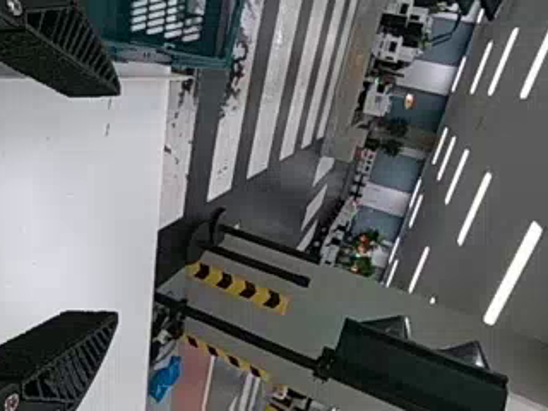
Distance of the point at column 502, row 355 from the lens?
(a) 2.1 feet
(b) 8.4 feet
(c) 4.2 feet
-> (b) 8.4 feet
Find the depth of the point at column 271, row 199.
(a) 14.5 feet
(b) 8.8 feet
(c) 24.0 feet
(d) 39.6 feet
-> (a) 14.5 feet
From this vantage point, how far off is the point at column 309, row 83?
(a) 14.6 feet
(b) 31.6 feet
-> (a) 14.6 feet
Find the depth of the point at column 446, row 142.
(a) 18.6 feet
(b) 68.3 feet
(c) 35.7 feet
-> (c) 35.7 feet
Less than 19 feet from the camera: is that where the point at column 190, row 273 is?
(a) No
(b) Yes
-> (b) Yes
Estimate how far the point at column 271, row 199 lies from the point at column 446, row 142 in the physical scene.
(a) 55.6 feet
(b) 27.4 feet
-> (b) 27.4 feet
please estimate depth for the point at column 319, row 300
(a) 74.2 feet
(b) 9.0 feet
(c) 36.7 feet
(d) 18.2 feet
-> (b) 9.0 feet
